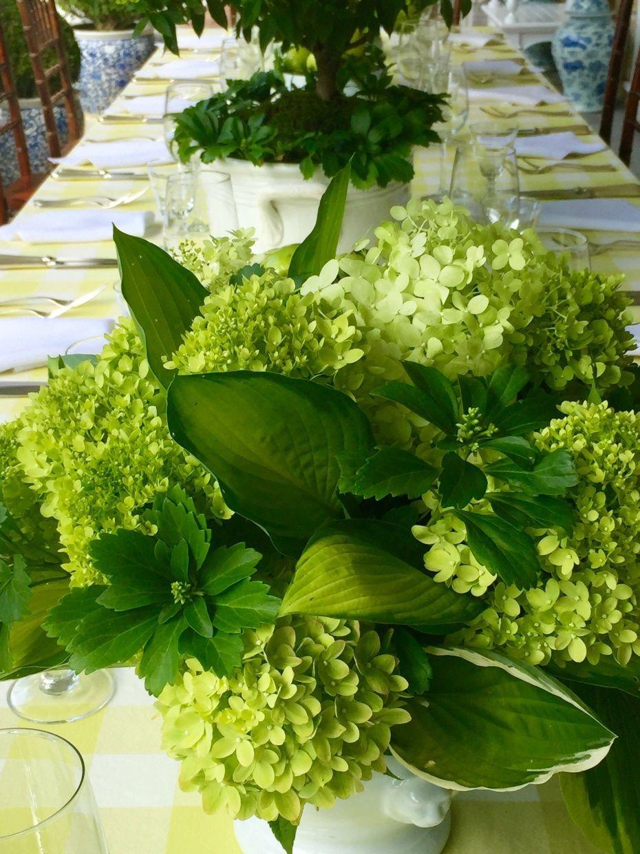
<question>Whats the length of the wine glass at (451,117)
Use meters. Roughly is fine. Leave out the unit.</question>
<answer>0.2</answer>
<question>the depth at the white pedestal vase at (301,202) (meters)? Roughly is fine. Leave out the unit.</question>
<answer>1.8</answer>
<question>Estimate the camera's range to the folded napkin at (118,153). Use meters. Roughly is fine. Leave out the unit.</question>
<answer>2.4</answer>
